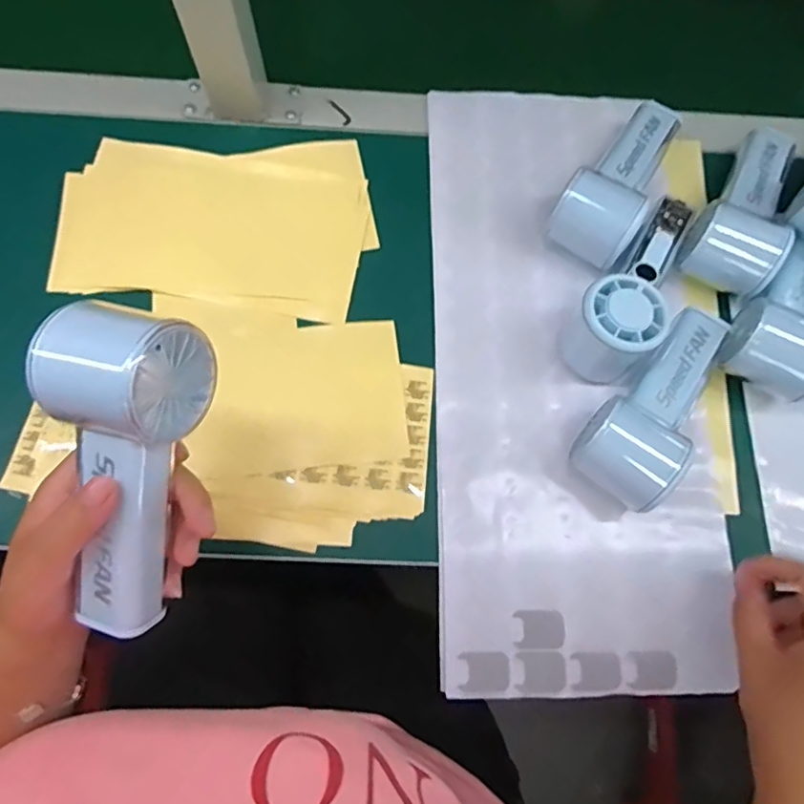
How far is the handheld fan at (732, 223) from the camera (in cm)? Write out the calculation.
Opposite edges: (791, 139), (709, 286)
Actual size ≈ 13.0 cm
Size in pixels = sqrt((791 - 709)^2 + (286 - 139)^2) = 168 px
Focal length ≈ 560 px
Depth = focal length * actual size / size in pixels = 560 * 13.0 / 168 = 43.3 cm
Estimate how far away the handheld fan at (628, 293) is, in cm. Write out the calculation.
Opposite edges: (692, 212), (564, 363)
Actual size ≈ 14.2 cm
Size in pixels = sqrt((692 - 564)^2 + (363 - 212)^2) = 198 px
Depth = focal length * actual size / size in pixels = 560 * 14.2 / 198 = 40.2 cm
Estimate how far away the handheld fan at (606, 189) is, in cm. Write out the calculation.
Opposite edges: (664, 105), (574, 255)
Actual size ≈ 13.4 cm
Size in pixels = sqrt((664 - 574)^2 + (255 - 105)^2) = 175 px
Depth = focal length * actual size / size in pixels = 560 * 13.4 / 175 = 42.9 cm
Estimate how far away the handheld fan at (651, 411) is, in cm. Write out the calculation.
Opposite edges: (726, 324), (604, 491)
Actual size ≈ 14.1 cm
Size in pixels = sqrt((726 - 604)^2 + (491 - 324)^2) = 207 px
Depth = focal length * actual size / size in pixels = 560 * 14.1 / 207 = 38.1 cm
